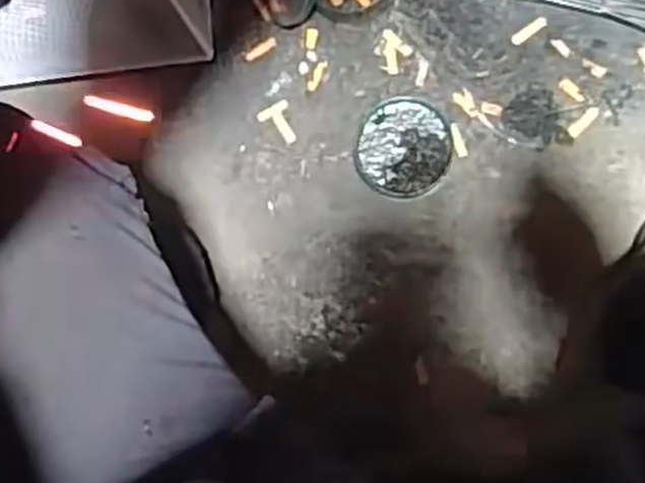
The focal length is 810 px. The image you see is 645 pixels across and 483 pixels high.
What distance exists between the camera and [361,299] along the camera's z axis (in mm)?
825

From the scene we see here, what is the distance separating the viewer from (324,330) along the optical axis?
0.828 meters

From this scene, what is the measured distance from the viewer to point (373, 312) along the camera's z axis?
2.702 feet

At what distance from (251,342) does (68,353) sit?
438mm

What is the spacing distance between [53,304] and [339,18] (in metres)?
0.519

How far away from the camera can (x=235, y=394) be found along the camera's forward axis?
1.585 feet

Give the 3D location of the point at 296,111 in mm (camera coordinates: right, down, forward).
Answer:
(-27, -133, 830)

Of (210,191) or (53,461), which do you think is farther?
(210,191)

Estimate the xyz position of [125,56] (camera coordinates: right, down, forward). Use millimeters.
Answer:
(-190, -178, 783)

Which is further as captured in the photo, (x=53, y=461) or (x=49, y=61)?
(x=49, y=61)

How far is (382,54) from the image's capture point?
0.821m

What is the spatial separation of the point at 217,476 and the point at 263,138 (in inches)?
17.75

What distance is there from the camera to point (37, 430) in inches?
15.48

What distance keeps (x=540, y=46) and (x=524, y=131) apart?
85mm

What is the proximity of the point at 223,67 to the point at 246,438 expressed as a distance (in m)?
0.475

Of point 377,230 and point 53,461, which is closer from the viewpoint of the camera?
point 53,461

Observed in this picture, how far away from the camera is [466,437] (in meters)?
0.795

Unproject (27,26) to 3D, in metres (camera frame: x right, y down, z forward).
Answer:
(-0.277, -0.202, 0.767)

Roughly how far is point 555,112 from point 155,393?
20.80 inches

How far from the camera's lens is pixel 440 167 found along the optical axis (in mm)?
787

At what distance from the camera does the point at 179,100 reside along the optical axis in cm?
84.8
